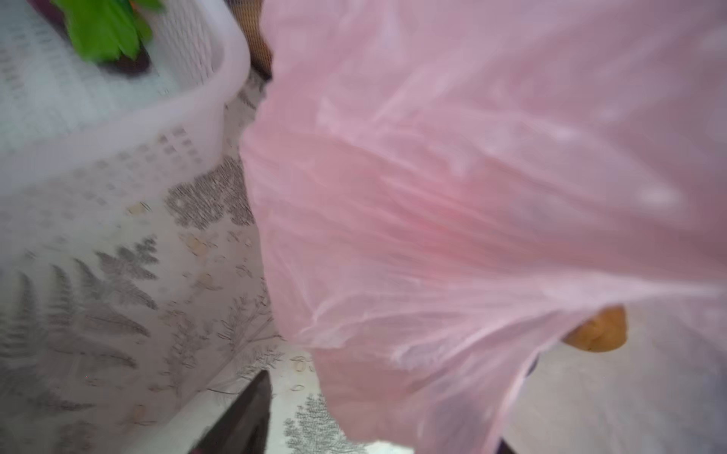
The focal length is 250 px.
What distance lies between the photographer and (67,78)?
0.216m

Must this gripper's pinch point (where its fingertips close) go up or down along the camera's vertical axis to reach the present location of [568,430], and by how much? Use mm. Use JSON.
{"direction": "down", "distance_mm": 106}

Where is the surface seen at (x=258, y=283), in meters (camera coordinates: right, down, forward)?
(-0.076, 0.035, 0.207)

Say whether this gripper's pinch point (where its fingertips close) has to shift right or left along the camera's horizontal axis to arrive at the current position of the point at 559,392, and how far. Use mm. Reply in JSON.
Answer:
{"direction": "right", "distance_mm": 188}

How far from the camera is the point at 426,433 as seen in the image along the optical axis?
0.247ft

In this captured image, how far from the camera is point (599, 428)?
0.744 ft

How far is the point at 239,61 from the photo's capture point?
0.133 metres

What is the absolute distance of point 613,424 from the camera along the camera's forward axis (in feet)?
0.755

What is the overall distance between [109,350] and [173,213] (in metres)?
0.100

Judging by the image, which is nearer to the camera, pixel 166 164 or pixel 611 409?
pixel 166 164

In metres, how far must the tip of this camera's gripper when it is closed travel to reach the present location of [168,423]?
0.160

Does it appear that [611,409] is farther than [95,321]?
Yes

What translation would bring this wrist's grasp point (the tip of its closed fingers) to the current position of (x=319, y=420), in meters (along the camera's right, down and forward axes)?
(-0.023, 0.075, 0.093)

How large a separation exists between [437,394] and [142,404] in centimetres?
20.1

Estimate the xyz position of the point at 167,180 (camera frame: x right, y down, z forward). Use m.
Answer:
(-0.143, -0.042, 0.196)

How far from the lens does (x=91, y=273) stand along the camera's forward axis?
187 millimetres

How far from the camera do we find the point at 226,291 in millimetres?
201

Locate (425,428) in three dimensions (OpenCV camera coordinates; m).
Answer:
(0.022, 0.053, 0.076)

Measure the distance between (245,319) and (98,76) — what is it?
237 mm

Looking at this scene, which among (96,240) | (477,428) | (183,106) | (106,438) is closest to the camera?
(477,428)

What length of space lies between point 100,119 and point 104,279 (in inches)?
4.99

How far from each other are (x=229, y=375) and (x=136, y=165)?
14.4cm

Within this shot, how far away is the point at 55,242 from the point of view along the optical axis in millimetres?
188

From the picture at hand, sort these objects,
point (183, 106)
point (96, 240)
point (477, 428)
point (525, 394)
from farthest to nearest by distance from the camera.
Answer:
point (525, 394) → point (96, 240) → point (183, 106) → point (477, 428)

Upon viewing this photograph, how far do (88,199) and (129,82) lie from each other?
12.3cm

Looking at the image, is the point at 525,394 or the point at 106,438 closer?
the point at 106,438

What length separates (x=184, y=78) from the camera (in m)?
0.221
